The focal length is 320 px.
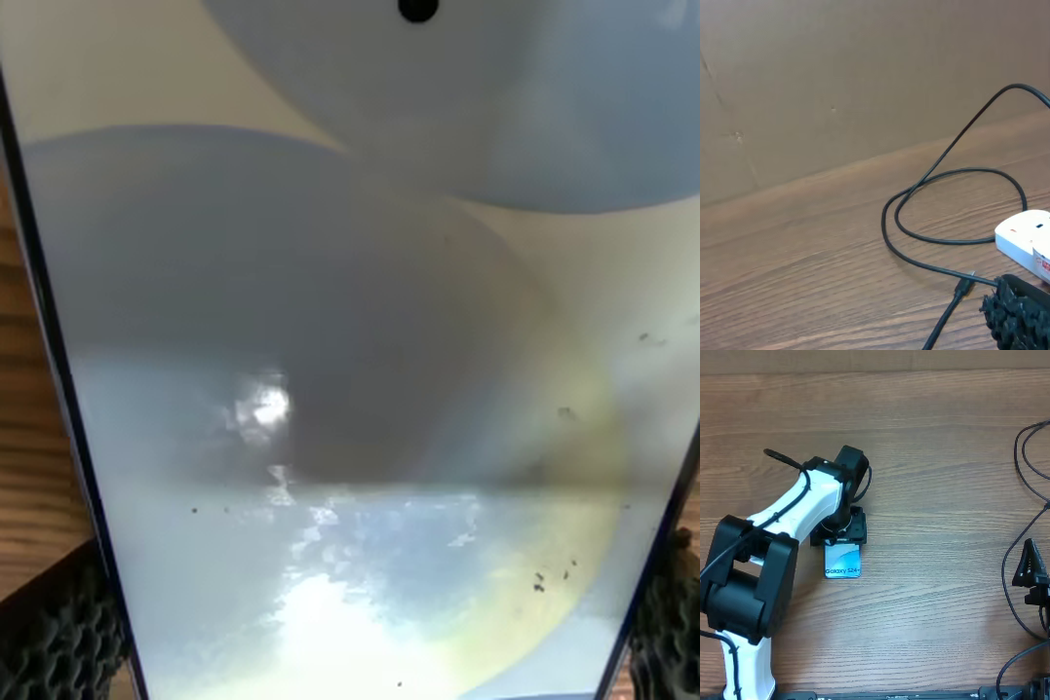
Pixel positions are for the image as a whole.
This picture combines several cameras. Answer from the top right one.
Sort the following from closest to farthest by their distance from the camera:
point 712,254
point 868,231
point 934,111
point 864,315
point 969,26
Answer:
1. point 864,315
2. point 868,231
3. point 712,254
4. point 969,26
5. point 934,111

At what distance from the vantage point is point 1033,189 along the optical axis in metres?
0.427

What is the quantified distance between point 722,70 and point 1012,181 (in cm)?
50.4

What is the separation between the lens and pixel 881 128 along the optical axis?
625mm

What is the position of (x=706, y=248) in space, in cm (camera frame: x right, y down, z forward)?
(-27.3, 11.9, 48.5)

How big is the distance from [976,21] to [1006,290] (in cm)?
58.1

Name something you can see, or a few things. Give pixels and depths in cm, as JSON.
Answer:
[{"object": "brown cardboard wall", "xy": [778, 87], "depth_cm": 56.2}]

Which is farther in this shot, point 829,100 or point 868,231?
point 829,100

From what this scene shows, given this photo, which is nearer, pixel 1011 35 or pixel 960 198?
pixel 960 198

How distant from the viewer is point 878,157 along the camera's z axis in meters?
0.629

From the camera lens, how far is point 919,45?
57.1 cm

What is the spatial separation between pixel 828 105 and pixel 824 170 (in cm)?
13.4

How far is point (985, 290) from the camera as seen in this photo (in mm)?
306

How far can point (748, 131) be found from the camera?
0.585 m

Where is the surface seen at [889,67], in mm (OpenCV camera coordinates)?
(26, -195, 578)

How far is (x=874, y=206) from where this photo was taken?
477 millimetres

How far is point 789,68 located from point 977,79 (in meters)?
0.351

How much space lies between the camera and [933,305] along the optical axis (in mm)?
303
